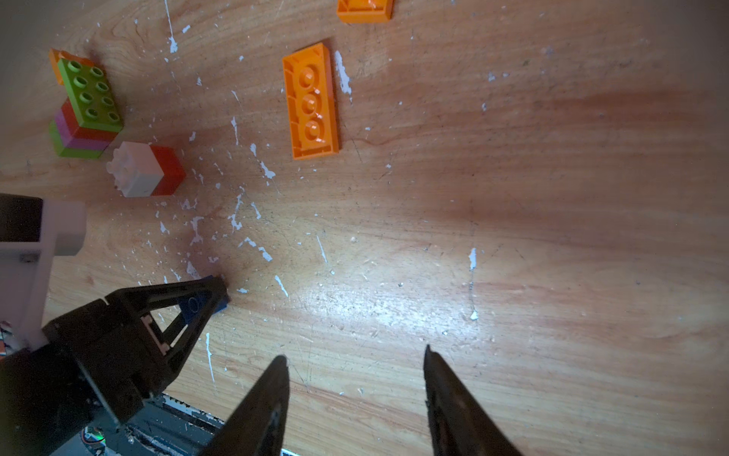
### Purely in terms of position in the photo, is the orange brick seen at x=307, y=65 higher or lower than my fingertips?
Higher

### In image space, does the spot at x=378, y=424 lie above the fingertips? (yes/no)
No

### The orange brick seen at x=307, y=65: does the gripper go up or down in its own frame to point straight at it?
Up

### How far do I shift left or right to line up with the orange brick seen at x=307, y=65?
0.035m left

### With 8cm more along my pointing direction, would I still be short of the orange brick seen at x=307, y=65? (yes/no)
Yes

